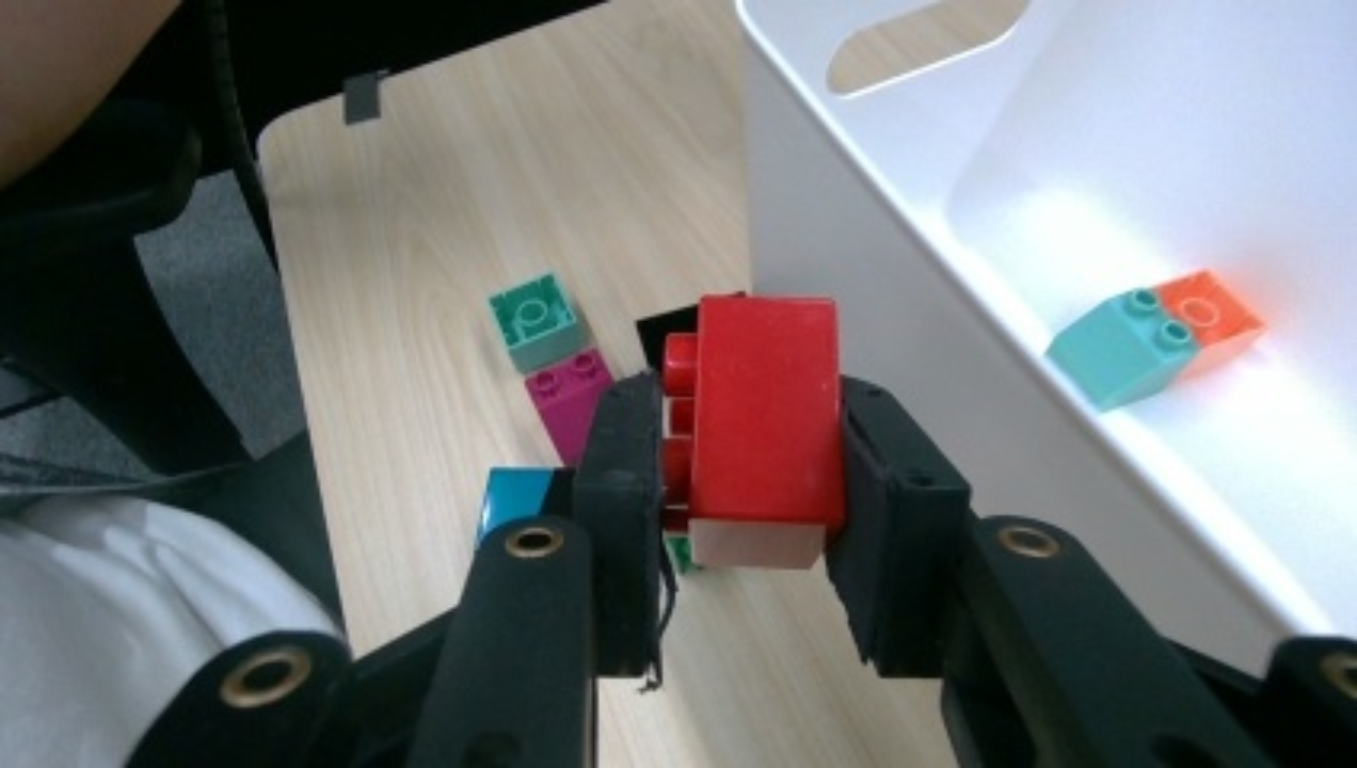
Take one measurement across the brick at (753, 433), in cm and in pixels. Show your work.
True size ~ 3.9 cm
Opposite edges: (753, 296), (753, 564)
Size in the image = 564 - 296 = 268 px
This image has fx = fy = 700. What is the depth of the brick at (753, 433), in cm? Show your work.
Depth = focal length * true size / size in the image = 700 * 3.9 / 268 = 10.2 cm
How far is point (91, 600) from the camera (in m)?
0.28
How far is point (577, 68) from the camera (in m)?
0.42
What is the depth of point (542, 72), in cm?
42.5
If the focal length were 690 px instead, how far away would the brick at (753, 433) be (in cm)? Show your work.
Depth = focal length * true size / size in the image = 690 * 3.9 / 268 = 10.0 cm
